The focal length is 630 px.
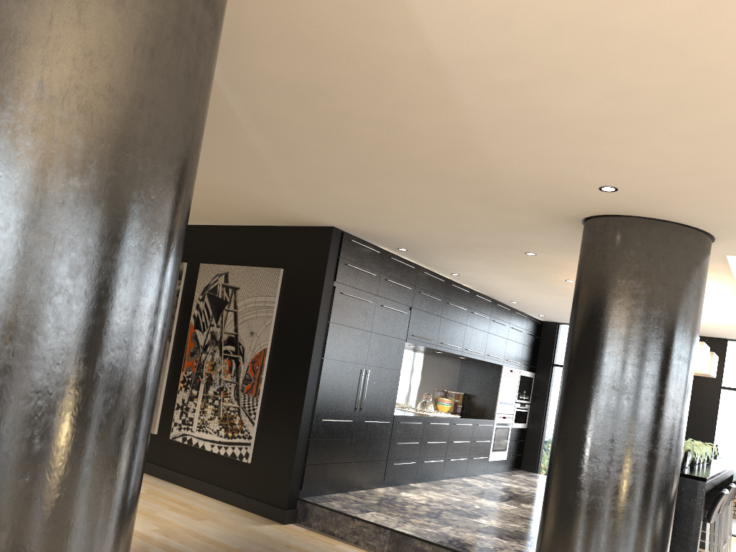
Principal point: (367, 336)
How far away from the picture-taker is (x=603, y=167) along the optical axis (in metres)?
3.30

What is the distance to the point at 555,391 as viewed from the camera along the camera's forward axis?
412 inches

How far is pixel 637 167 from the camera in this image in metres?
3.23

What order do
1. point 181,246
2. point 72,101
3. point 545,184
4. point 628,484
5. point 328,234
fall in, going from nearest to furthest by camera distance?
point 72,101, point 181,246, point 545,184, point 628,484, point 328,234

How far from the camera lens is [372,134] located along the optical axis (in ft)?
11.0

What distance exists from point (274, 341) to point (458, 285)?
2.88 m

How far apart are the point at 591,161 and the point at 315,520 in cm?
387

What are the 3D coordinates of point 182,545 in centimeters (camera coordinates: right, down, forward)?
(-137, 154, 468)

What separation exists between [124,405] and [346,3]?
5.50 feet

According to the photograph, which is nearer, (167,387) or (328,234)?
(328,234)

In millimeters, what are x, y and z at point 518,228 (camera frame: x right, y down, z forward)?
(1143, -824, 4814)

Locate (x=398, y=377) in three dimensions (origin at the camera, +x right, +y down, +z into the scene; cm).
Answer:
(34, 45, 700)

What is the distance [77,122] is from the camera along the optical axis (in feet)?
3.32

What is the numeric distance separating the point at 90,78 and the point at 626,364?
3.67 meters

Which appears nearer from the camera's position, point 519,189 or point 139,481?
point 139,481

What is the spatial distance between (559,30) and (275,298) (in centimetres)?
426

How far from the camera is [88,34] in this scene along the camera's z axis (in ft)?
3.33

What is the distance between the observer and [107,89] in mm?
1039

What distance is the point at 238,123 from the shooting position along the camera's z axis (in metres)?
3.52

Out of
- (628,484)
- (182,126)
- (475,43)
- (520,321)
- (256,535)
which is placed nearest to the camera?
(182,126)

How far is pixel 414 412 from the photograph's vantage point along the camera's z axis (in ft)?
26.3

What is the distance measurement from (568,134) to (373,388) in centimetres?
404

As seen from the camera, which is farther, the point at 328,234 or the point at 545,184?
the point at 328,234
